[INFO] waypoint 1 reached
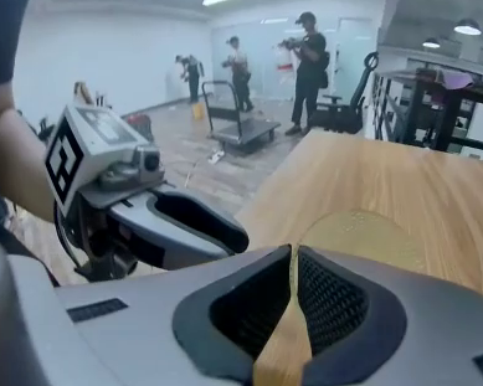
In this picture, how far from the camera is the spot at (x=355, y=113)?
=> ~1.597 metres
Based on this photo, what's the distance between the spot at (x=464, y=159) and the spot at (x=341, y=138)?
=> ~0.438 metres
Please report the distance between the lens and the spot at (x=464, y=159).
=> ~0.314 metres
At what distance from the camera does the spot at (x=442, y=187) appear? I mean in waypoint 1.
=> ~0.260 metres
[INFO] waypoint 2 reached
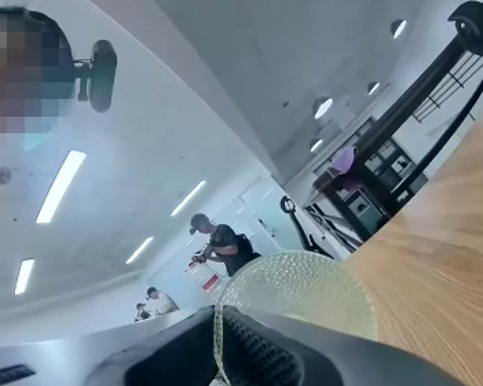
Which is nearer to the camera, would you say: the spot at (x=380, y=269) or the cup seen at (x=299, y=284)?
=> the cup seen at (x=299, y=284)
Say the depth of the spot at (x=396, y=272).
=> ~0.339 metres
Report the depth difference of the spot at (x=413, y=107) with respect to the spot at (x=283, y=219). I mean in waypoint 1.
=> ~0.145 metres
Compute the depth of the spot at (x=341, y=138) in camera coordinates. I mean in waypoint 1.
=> ~0.532 metres
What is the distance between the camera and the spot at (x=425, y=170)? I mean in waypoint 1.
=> ~0.320 metres
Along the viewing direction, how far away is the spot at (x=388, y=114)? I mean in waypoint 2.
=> ~0.723 metres
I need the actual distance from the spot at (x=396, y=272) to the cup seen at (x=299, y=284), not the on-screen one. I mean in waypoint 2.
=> ~0.343 metres
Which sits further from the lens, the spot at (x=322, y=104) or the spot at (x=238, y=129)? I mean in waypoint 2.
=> the spot at (x=322, y=104)
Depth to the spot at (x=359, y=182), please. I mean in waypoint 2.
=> ~0.755 metres
